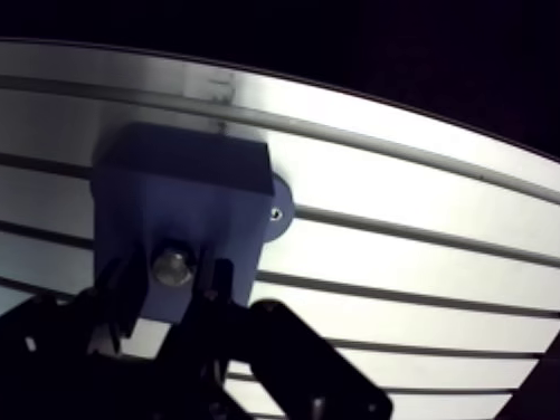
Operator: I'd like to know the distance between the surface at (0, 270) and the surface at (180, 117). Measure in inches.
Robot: 7.1 in.
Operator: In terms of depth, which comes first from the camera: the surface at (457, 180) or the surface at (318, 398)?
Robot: The surface at (318, 398).
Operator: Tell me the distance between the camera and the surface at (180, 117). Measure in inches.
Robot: 8.8 in.
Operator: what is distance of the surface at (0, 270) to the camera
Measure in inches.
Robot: 10.3 in.
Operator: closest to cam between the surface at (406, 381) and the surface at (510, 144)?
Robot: The surface at (510, 144).
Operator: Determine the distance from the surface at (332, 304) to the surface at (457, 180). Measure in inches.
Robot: 4.6 in.
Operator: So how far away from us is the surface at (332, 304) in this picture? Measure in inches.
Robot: 11.3 in.
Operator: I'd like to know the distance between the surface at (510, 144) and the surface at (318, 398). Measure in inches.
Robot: 8.7 in.
